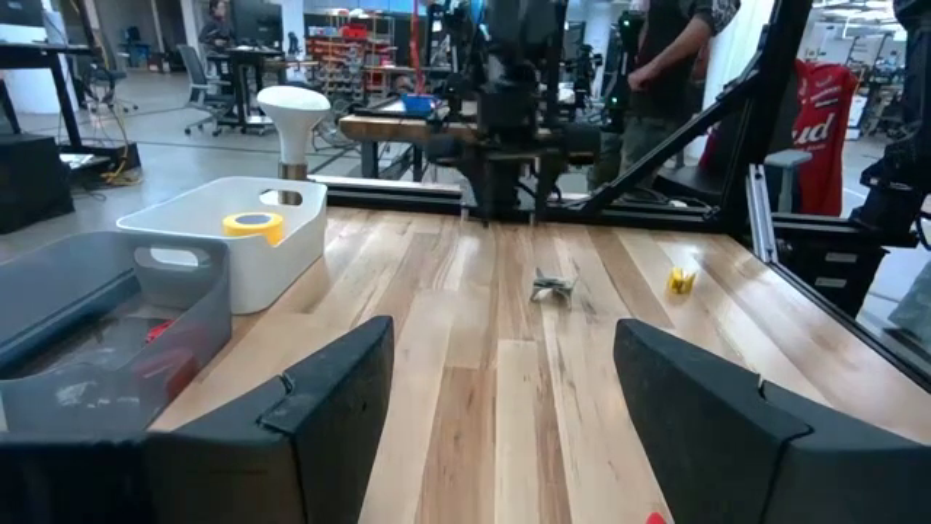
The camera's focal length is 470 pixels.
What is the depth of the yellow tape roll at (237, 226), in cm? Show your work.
Physical size ≈ 6.1 cm
Edge pixels: (223, 229), (282, 229)
Apparent size = 282 - 223 = 59 px
Distance = focal length × physical size / apparent size = 470 × 6.1 / 59 = 48.6 cm
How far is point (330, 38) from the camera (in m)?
4.246
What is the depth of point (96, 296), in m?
0.419
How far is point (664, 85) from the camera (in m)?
1.892
